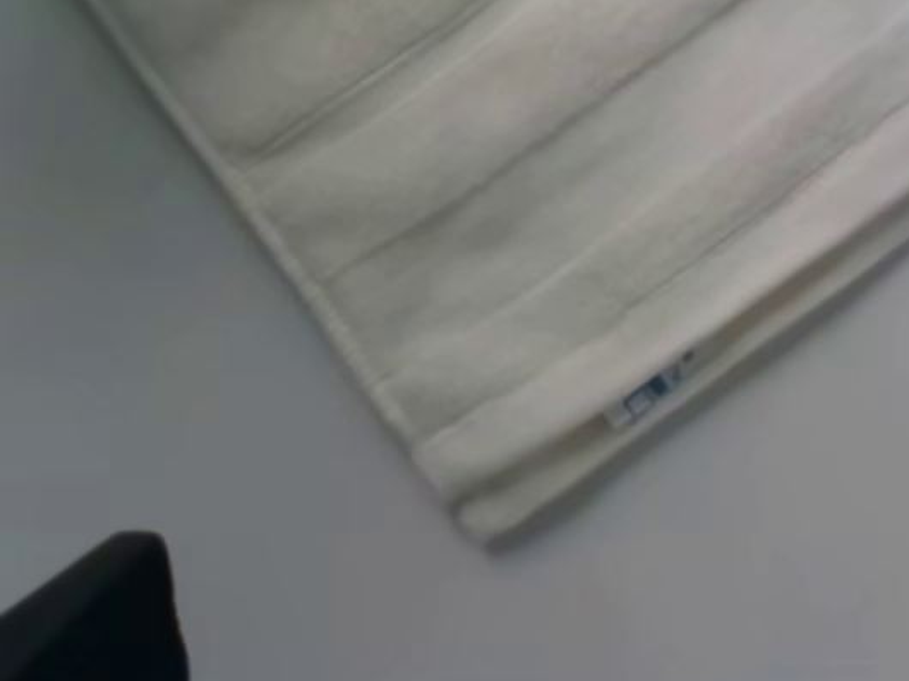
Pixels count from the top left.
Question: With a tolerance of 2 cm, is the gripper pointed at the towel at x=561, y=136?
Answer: Yes.

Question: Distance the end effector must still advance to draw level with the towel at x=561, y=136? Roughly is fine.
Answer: About 16 cm.

